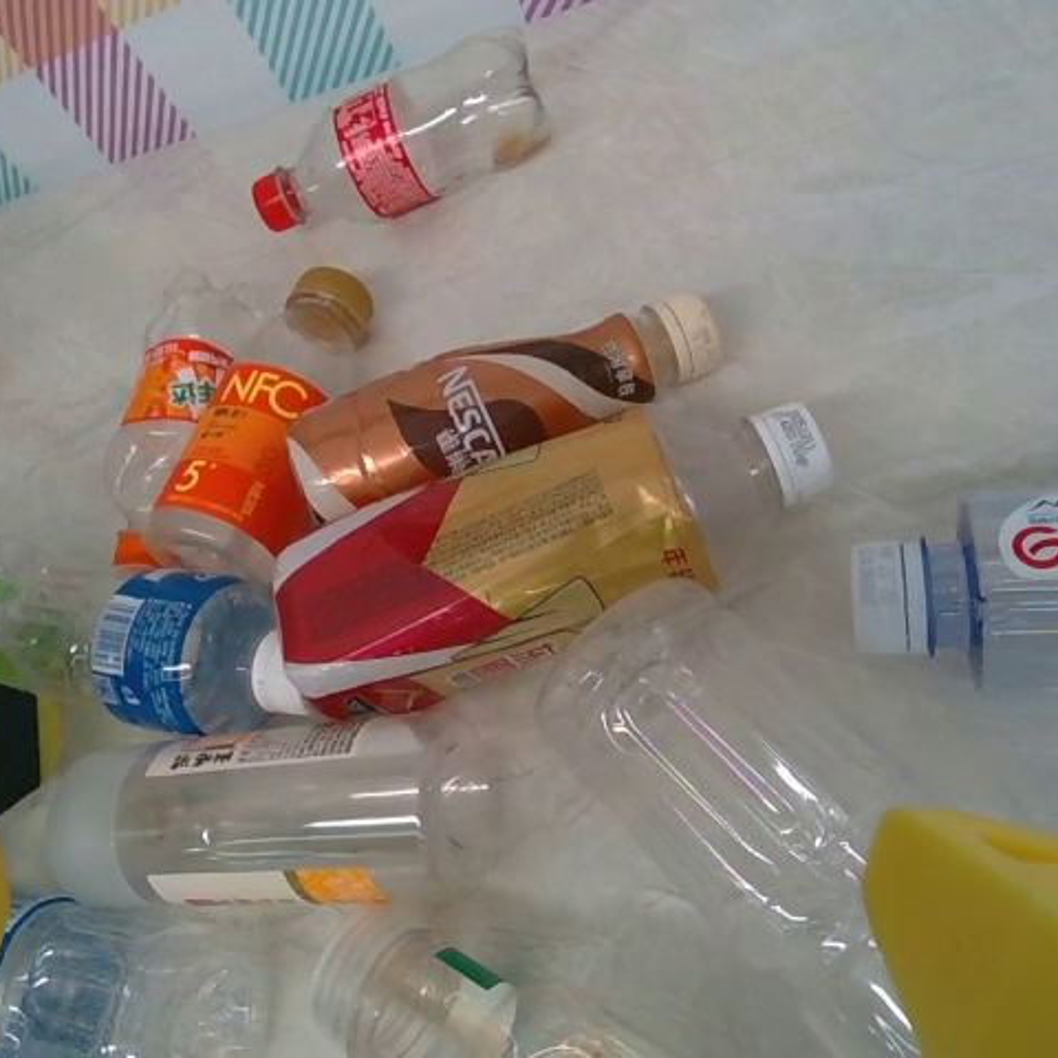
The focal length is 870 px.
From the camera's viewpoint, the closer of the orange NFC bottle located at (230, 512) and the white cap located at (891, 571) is the white cap.
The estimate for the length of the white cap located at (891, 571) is 3.1 cm.
